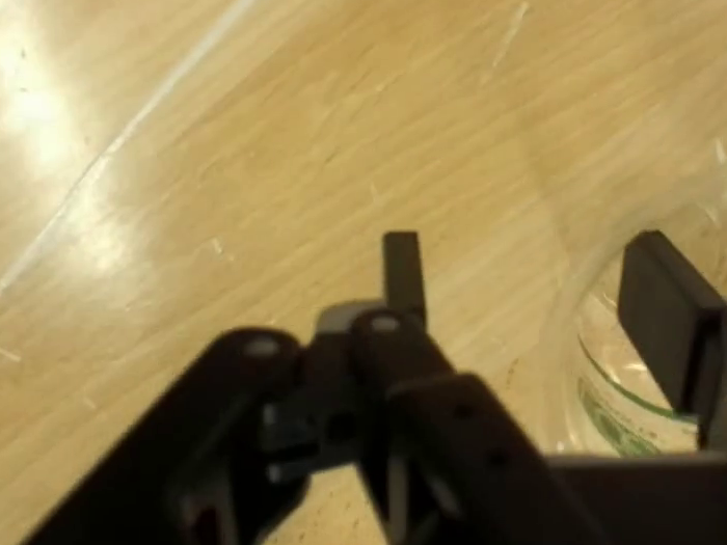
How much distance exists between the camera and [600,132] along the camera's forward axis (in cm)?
24.3

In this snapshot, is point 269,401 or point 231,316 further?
point 231,316

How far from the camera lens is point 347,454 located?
12.2 cm

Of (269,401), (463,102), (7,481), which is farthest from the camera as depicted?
(7,481)

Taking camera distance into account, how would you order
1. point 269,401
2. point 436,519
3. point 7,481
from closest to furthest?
point 436,519
point 269,401
point 7,481

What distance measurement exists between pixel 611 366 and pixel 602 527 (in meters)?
0.196

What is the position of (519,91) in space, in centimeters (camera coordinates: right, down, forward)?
(5.1, -5.9, 24.4)

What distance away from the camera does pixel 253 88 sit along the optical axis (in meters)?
0.257

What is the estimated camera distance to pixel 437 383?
0.100m

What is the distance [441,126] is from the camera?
0.822ft

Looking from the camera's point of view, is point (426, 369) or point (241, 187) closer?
point (426, 369)

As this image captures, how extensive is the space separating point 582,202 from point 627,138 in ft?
0.083

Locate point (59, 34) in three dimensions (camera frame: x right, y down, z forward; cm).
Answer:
(-10.2, -8.1, 26.3)

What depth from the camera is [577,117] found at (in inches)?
9.56

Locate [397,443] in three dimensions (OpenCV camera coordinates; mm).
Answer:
(5, 22, 100)

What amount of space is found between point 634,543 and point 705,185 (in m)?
0.192

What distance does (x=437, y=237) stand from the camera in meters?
0.261

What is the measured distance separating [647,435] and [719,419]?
0.166 m

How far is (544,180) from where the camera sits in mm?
250

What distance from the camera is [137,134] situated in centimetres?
26.8

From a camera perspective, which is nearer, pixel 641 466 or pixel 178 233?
pixel 641 466

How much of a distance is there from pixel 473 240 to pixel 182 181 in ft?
0.340
